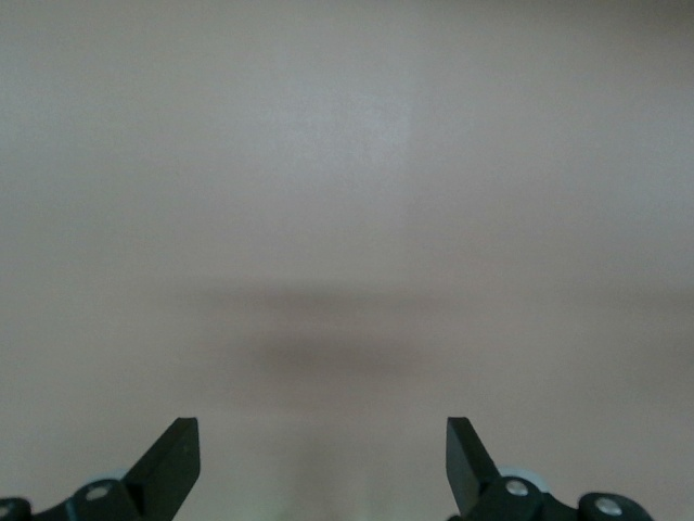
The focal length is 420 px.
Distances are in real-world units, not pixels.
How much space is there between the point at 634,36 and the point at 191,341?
738 millimetres

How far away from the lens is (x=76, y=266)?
0.58 m

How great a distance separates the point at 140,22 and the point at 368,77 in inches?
11.77

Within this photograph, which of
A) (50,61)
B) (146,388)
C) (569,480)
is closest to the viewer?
(50,61)

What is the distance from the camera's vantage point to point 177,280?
1.948 feet

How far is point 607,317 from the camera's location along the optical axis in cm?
62.3

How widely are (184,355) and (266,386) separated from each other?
0.419ft

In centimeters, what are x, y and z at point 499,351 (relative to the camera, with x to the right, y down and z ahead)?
(22.3, 12.9, 62.8)

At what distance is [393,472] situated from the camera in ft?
2.16

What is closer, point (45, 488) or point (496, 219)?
point (496, 219)

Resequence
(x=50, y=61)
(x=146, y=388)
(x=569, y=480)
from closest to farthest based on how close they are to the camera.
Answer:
1. (x=50, y=61)
2. (x=146, y=388)
3. (x=569, y=480)

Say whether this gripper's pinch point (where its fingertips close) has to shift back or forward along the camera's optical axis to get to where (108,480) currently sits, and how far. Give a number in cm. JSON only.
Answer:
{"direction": "back", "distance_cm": 5.5}

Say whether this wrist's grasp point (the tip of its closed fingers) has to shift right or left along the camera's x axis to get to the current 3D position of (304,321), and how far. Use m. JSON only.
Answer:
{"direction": "left", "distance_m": 0.057}

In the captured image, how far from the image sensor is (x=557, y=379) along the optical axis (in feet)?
2.10

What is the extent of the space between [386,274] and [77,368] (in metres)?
0.47

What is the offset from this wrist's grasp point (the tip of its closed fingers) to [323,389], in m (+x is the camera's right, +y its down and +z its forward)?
(-0.030, 0.123, 0.466)

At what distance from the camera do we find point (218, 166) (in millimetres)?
567

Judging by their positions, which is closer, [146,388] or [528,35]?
[528,35]

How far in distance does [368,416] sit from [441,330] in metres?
0.17

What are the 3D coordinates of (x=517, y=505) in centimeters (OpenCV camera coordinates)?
(3.9, 5.6, 9.7)

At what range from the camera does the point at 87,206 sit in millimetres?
571

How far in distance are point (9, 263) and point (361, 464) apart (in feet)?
1.94

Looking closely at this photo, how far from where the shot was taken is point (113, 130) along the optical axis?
0.56 meters

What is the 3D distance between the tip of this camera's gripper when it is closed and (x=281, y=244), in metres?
0.44

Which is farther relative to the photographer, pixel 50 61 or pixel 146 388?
pixel 146 388

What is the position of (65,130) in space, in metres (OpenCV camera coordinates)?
(-0.378, -0.178, 0.553)

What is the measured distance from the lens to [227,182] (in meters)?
0.57
